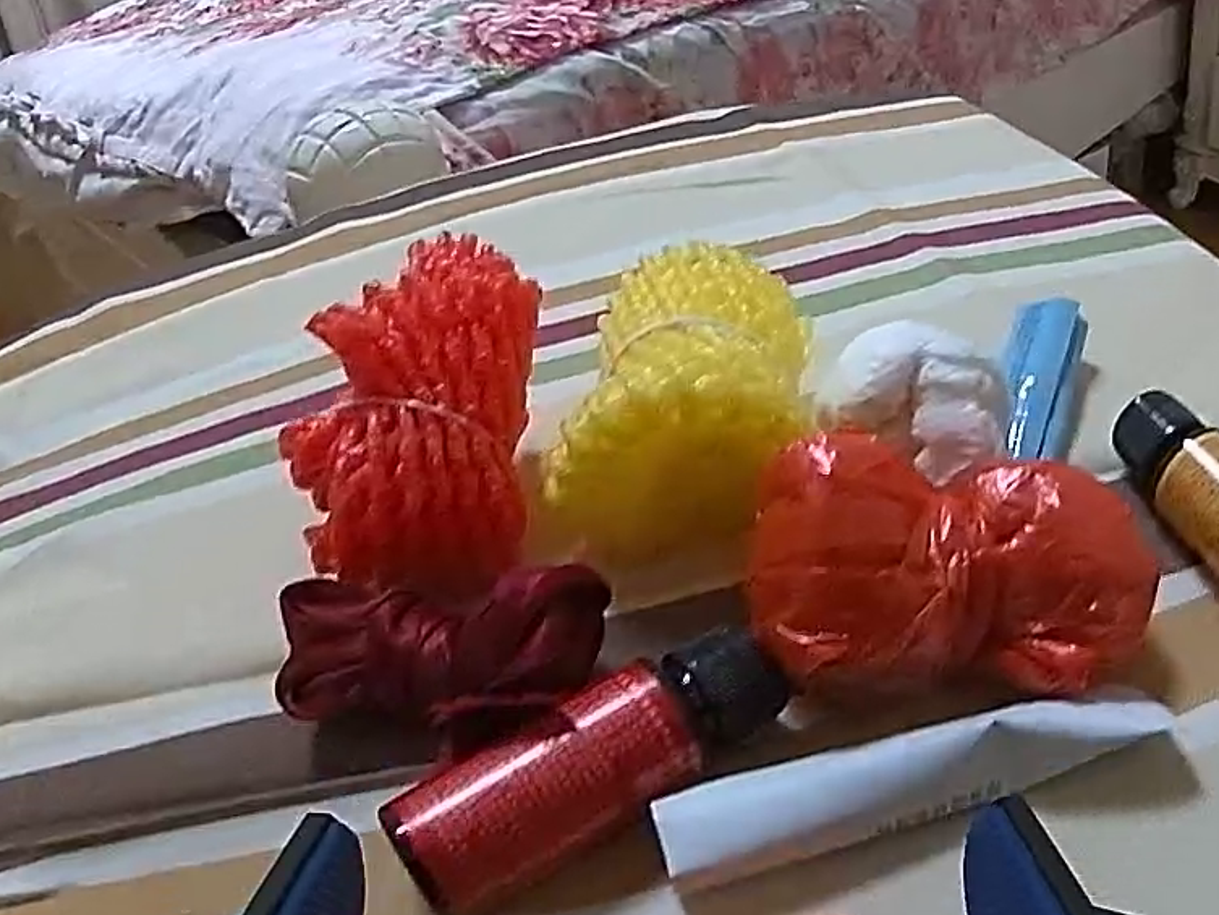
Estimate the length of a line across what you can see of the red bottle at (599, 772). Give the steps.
True size ≈ 2.3 cm
Endpoints: (557, 706), (632, 825)
Size in pixels = √((632 − 557)² + (825 − 706)²) = 141 px
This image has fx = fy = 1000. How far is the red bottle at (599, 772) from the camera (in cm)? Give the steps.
Depth = focal length × true size ÷ size in pixels = 1000 × 2.3 ÷ 141 = 16.3 cm
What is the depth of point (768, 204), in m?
0.33
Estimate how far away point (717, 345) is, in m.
0.19
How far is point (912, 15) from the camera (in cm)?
83.5
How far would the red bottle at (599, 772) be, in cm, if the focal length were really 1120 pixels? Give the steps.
Depth = focal length × true size ÷ size in pixels = 1120 × 2.3 ÷ 141 = 18.3 cm
